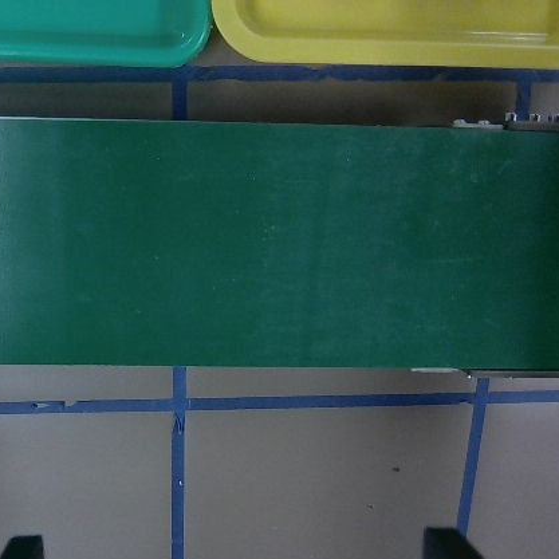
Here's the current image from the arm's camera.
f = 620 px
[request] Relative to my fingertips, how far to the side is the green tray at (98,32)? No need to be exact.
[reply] The arm's lateral step to align the jaws with the green tray at (98,32) is 7 centimeters left.
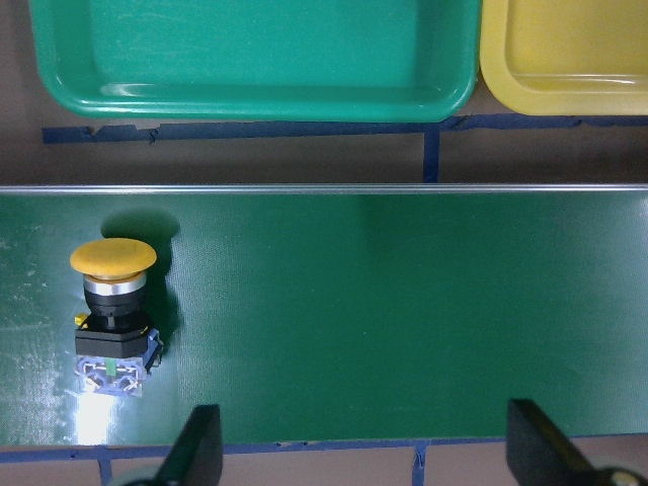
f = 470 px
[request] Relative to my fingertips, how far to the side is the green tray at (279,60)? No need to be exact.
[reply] The arm's lateral step to align the jaws with the green tray at (279,60) is 4 centimeters left.
